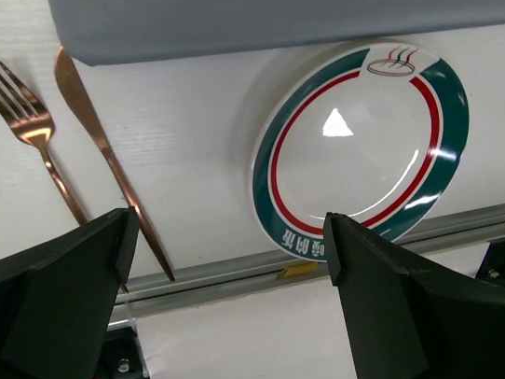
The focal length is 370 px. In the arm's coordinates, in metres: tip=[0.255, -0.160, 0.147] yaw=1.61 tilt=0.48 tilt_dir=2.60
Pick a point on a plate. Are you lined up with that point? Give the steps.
Plate: at (364, 142)
Going straight down, the gripper lands at: (184, 115)
Offset right in the picture ≈ 0.154 m
Offset up in the picture ≈ -0.036 m
Picture right, in the arm's axes = (cos(yaw), sin(yaw)) = (cos(1.61), sin(1.61)) = (-0.039, 0.999)
Picture up, in the arm's axes = (-sin(yaw), cos(yaw)) = (-0.999, -0.039)
Move = offset right · picture right + offset up · picture up = 0.154 · (-0.039, 0.999) + (-0.036) · (-0.999, -0.039) = (0.030, 0.155) m
Target = tip + move = (0.255, -0.160) + (0.030, 0.155) = (0.285, -0.005) m
Length of the move = √(0.030² + 0.155²) = 0.158 m
Lined up (within 0.02 m)? 0.158 ≥ 0.02, so no
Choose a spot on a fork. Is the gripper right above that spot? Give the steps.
Fork: at (24, 113)
Going straight down, the gripper lands at: (184, 115)
Offset right in the picture ≈ -0.104 m
Offset up in the picture ≈ 0.011 m
Picture right, in the arm's axes = (cos(yaw), sin(yaw)) = (cos(1.61), sin(1.61)) = (-0.039, 0.999)
Picture up, in the arm's axes = (-sin(yaw), cos(yaw)) = (-0.999, -0.039)
Move = offset right · picture right + offset up · picture up = -0.104 · (-0.039, 0.999) + 0.011 · (-0.999, -0.039) = (-0.007, -0.104) m
Target = tip + move = (0.255, -0.160) + (-0.007, -0.104) = (0.248, -0.264) m
Length of the move = √((-0.007)² + (-0.104)²) = 0.104 m
Lined up (within 0.02 m)? 0.104 ≥ 0.02, so no
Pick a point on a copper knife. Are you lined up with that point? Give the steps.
Copper knife: at (68, 78)
Going straight down, the gripper lands at: (184, 115)
Offset right in the picture ≈ -0.072 m
Offset up in the picture ≈ 0.031 m
Picture right, in the arm's axes = (cos(yaw), sin(yaw)) = (cos(1.61), sin(1.61)) = (-0.039, 0.999)
Picture up, in the arm's axes = (-sin(yaw), cos(yaw)) = (-0.999, -0.039)
Move = offset right · picture right + offset up · picture up = -0.072 · (-0.039, 0.999) + 0.031 · (-0.999, -0.039) = (-0.028, -0.073) m
Target = tip + move = (0.255, -0.160) + (-0.028, -0.073) = (0.227, -0.233) m
Length of the move = √((-0.028)² + (-0.073)²) = 0.078 m
Lined up (within 0.02 m)? 0.078 ≥ 0.02, so no
